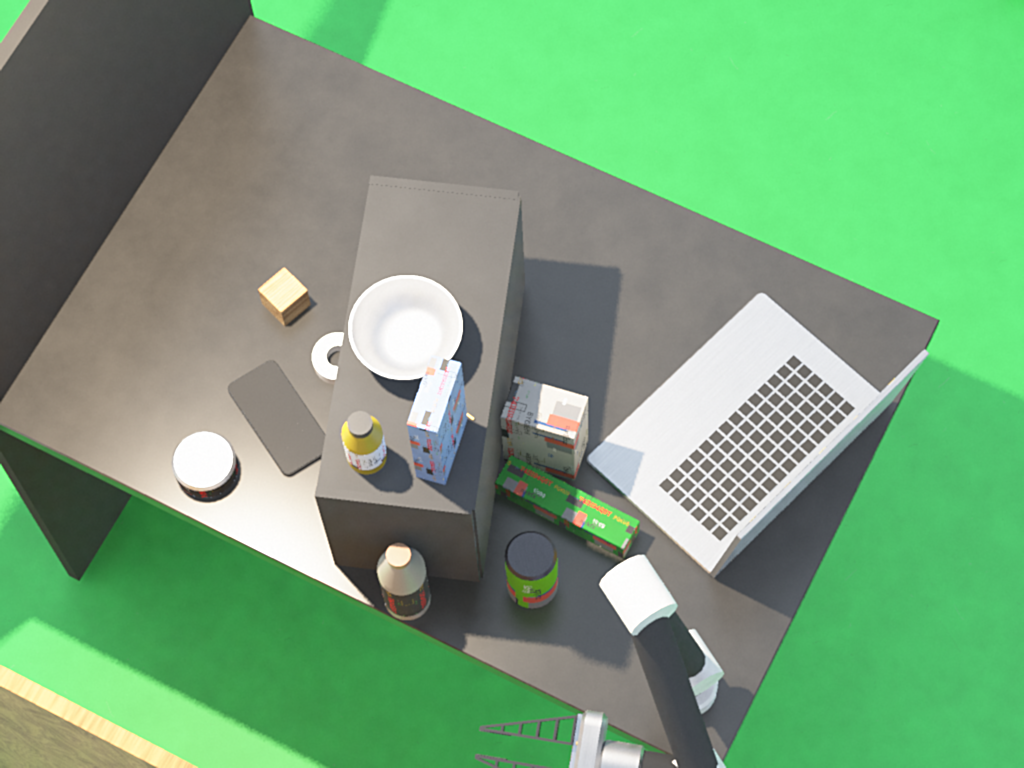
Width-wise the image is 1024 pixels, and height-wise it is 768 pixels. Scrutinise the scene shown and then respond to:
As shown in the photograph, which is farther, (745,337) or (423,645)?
(423,645)

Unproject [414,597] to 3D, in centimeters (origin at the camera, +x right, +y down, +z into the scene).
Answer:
(-12.3, 27.0, 303.7)

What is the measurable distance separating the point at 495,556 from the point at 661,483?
0.784 feet

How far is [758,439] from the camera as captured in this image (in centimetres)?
318.4

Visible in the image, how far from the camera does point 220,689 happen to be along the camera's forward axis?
3775mm

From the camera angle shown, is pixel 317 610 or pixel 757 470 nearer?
pixel 757 470

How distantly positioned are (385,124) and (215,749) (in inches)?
40.74

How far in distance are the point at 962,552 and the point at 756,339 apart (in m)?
0.780

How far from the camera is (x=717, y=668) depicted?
2.942 meters

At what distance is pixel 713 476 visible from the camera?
3165mm

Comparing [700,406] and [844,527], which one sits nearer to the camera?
[700,406]

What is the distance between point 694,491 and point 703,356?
195 mm

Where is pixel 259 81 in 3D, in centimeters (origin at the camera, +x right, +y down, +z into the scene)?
(-36.1, -43.3, 343.3)

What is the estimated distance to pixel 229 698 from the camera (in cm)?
376.9

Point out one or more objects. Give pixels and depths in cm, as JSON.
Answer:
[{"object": "bottle", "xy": [364, 443], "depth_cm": 284.0}, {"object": "block", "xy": [284, 296], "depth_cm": 324.6}]

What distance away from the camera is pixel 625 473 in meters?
3.171

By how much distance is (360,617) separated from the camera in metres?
3.815

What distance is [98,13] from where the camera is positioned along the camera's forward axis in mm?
3014
